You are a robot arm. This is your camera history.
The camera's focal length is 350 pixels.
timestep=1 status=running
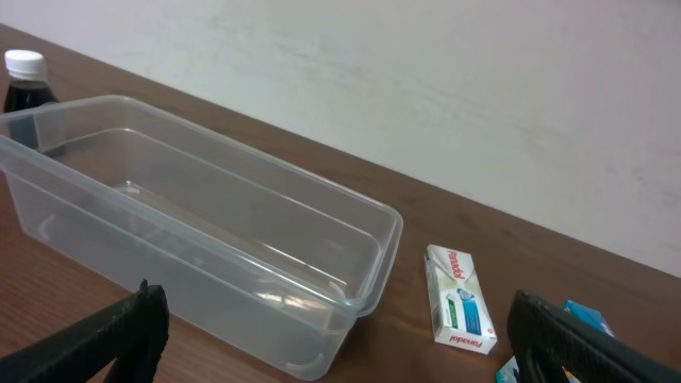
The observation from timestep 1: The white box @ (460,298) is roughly 5.2 centimetres across.
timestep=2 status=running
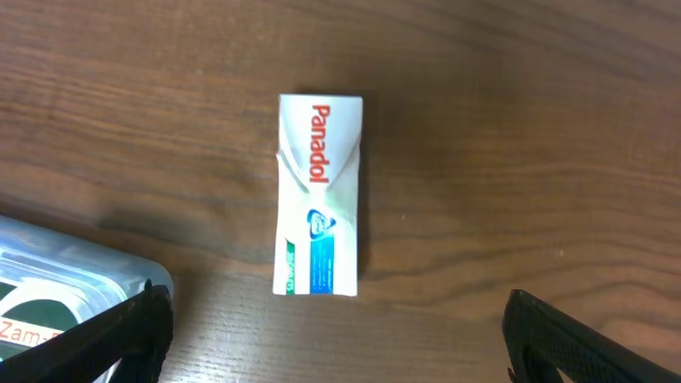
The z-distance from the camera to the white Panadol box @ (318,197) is 20.1 centimetres.
